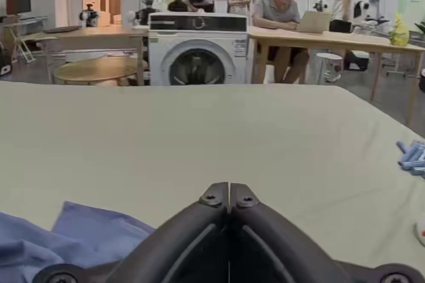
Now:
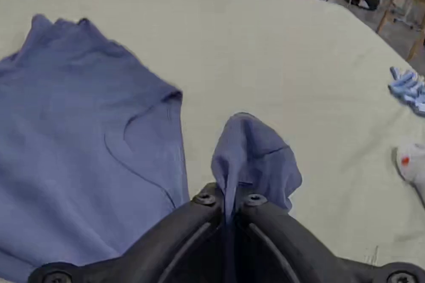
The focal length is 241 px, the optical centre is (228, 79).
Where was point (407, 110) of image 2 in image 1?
[420, 180]
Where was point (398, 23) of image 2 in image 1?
[391, 75]
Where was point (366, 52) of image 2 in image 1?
[372, 133]
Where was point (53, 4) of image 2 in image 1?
[70, 126]
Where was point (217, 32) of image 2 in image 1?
[237, 150]
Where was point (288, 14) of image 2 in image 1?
[294, 112]
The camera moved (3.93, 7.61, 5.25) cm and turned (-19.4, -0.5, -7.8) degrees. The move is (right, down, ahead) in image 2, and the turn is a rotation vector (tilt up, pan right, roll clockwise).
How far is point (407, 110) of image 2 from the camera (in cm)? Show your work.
In image 1: (420, 180)
Lens distortion: too large to triangulate
Depth by eye ≈ 40.2 cm
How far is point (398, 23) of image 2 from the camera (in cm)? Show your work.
In image 1: (391, 75)
Lens distortion: too large to triangulate
Depth by eye ≈ 355.4 cm
